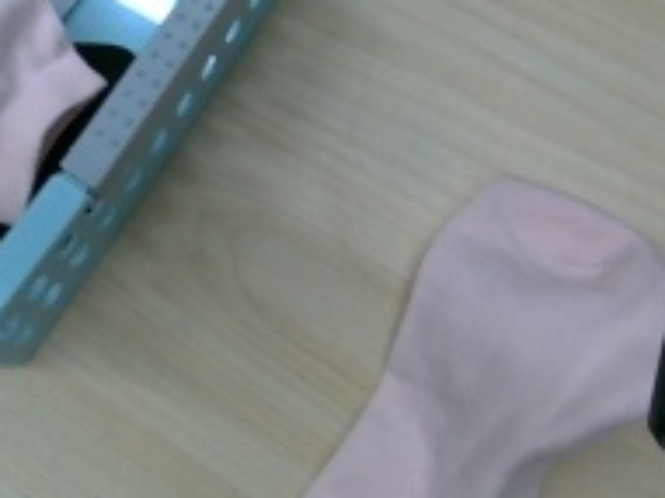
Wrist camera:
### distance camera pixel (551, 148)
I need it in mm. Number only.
269

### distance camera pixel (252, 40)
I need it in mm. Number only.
273

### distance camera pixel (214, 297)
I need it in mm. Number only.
252

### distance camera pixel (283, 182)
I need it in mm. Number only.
262

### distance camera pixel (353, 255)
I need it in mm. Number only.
257

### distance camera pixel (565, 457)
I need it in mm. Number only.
247

